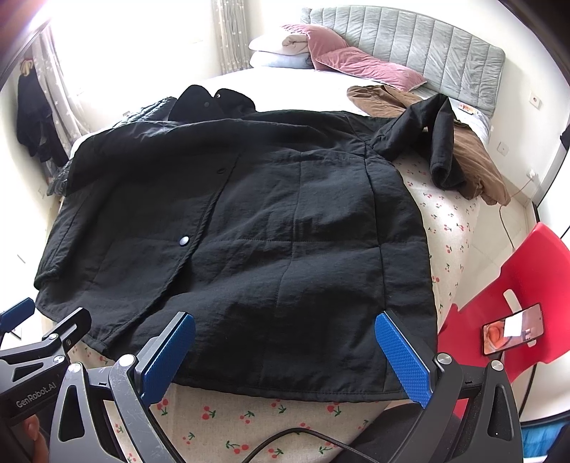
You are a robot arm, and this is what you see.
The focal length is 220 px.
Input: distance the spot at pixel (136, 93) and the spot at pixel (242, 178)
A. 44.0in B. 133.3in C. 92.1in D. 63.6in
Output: C
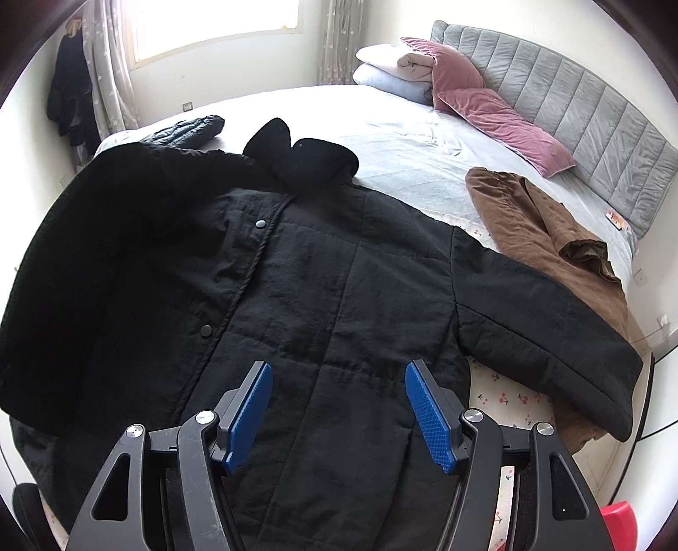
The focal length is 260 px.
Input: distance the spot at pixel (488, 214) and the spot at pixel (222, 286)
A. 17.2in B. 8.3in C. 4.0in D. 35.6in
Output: A
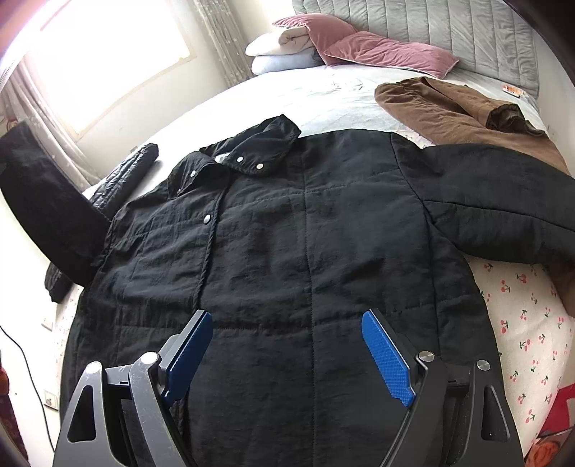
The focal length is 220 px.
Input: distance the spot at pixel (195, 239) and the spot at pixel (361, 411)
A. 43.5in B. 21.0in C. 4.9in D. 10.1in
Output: D
